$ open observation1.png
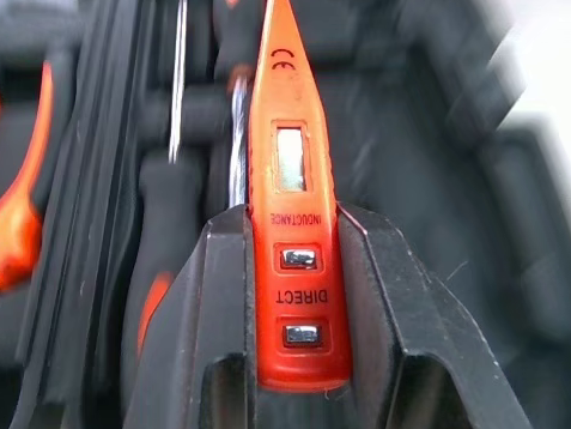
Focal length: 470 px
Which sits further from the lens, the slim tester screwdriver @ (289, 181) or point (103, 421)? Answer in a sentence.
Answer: For point (103, 421) versus the slim tester screwdriver @ (289, 181), the deeper object is point (103, 421).
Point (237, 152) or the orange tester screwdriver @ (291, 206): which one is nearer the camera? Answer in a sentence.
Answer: Point (237, 152) and the orange tester screwdriver @ (291, 206) differ in depth, and the closer of them is the orange tester screwdriver @ (291, 206).
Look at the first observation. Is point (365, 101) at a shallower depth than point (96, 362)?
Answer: No.
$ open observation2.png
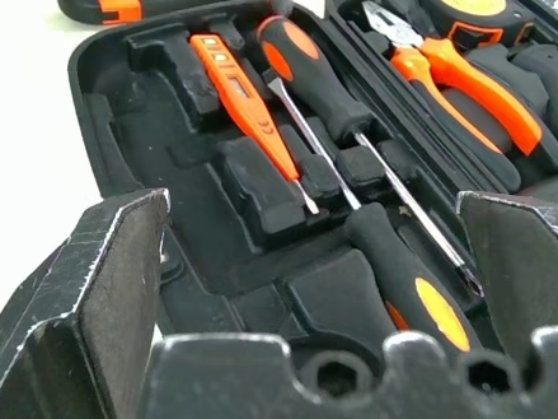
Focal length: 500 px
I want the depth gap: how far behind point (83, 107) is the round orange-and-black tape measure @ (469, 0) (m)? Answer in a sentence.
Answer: Depth-wise, the round orange-and-black tape measure @ (469, 0) exceeds point (83, 107) by 0.083 m.
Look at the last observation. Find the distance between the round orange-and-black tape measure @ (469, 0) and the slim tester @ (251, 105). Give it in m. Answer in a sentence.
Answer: The round orange-and-black tape measure @ (469, 0) and the slim tester @ (251, 105) are 0.167 m apart.
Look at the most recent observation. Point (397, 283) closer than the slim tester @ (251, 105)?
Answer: Yes.
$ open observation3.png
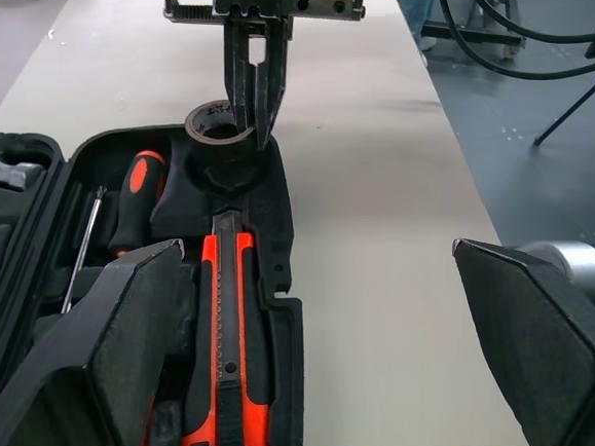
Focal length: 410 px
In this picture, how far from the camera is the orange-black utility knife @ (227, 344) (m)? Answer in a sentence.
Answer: The orange-black utility knife @ (227, 344) is at a depth of 0.188 m.
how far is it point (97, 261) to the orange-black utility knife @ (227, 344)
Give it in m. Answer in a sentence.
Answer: Taking depth into account, point (97, 261) and the orange-black utility knife @ (227, 344) are 0.099 m apart.
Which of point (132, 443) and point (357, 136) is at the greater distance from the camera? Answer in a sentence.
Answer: Between point (132, 443) and point (357, 136), the object deeper in the scene is point (357, 136).
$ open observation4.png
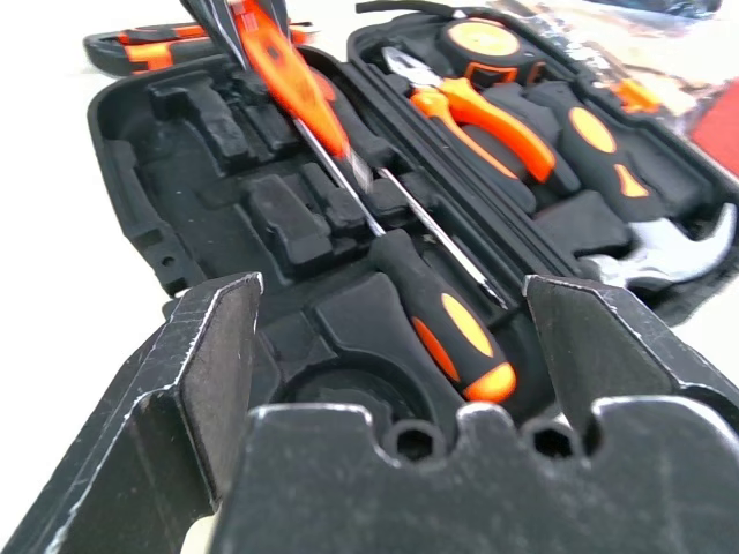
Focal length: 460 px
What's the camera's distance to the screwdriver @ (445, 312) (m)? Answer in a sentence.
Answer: The depth of the screwdriver @ (445, 312) is 0.185 m.
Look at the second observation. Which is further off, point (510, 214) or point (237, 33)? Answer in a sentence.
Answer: Given point (510, 214) and point (237, 33), the farther one from the lens is point (237, 33).
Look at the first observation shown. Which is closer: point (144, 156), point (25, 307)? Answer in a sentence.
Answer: Looking at point (144, 156) and point (25, 307), the camera sits closer to point (25, 307).
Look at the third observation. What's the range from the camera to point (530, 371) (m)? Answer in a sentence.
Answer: Point (530, 371) appears at a camera distance of 0.073 m.
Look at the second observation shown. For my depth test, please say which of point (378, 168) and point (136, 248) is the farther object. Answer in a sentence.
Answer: Measured from the camera, the farther of point (378, 168) and point (136, 248) is point (378, 168).
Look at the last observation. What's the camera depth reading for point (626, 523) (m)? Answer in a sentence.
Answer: The camera sees point (626, 523) at a depth of 0.039 m.
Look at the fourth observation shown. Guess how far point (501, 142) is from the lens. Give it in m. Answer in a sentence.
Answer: Seen from the camera, point (501, 142) lies at a depth of 0.262 m.
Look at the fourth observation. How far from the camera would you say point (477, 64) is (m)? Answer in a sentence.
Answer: The camera's distance to point (477, 64) comes out to 0.288 m.
